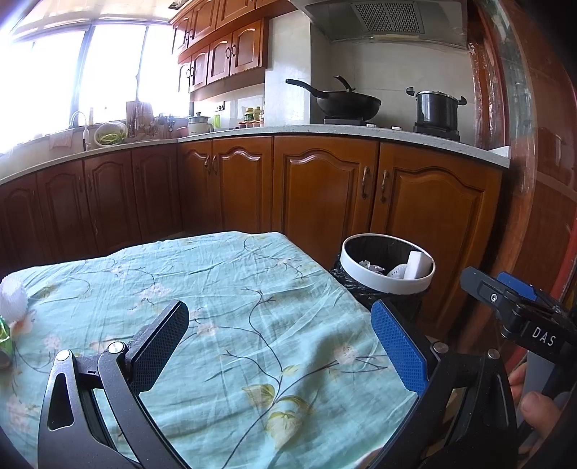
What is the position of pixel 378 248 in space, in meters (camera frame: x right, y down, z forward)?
(0.240, 0.026, 0.494)

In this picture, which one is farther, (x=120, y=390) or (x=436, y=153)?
(x=436, y=153)

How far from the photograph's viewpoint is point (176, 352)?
0.709 feet

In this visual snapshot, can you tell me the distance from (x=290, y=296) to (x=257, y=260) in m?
0.124

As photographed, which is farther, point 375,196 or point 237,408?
point 375,196

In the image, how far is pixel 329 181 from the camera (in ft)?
2.659

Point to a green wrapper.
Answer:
[5, 334]

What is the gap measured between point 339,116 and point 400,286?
33.80 inches

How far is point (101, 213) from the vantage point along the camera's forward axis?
110.8cm

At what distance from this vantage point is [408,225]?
2.203 ft

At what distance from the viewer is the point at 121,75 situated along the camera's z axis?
130.5 centimetres

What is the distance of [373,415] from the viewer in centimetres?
14.6

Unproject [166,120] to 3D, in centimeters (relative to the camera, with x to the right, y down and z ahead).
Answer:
(-97.6, -102.2, 158.8)

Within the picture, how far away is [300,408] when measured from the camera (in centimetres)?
15.7

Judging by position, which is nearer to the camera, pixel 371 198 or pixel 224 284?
pixel 224 284

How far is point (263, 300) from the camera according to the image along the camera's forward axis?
12.60 inches

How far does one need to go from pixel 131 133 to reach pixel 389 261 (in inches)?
76.10

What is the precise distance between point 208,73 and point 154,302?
6.087ft
